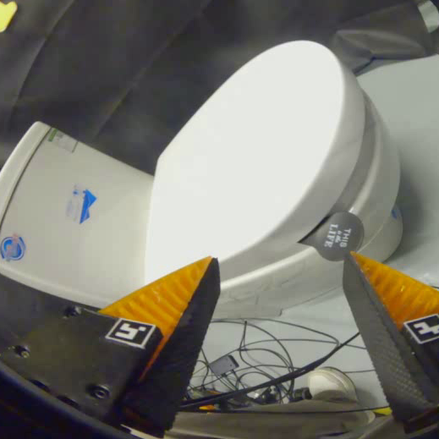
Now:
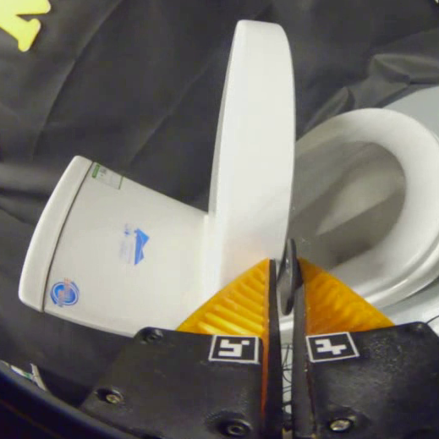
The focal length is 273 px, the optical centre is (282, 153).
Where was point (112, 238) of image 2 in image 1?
[60, 199]
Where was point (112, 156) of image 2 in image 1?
[77, 127]
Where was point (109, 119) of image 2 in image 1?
[78, 94]
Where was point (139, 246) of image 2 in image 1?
[86, 206]
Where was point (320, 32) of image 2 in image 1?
[282, 8]
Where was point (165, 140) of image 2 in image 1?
[129, 114]
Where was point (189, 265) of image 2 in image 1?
[132, 228]
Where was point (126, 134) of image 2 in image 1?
[93, 108]
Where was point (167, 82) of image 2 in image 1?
[132, 57]
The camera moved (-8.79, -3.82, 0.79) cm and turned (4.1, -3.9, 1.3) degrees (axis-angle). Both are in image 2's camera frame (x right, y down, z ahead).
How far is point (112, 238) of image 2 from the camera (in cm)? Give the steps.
Match in image 1: (60, 199)
Lens distortion: too large to triangulate
Depth ≈ 39.1 cm
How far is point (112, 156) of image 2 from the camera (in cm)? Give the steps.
Match in image 1: (77, 127)
Lens distortion: too large to triangulate
Depth ≈ 97.2 cm
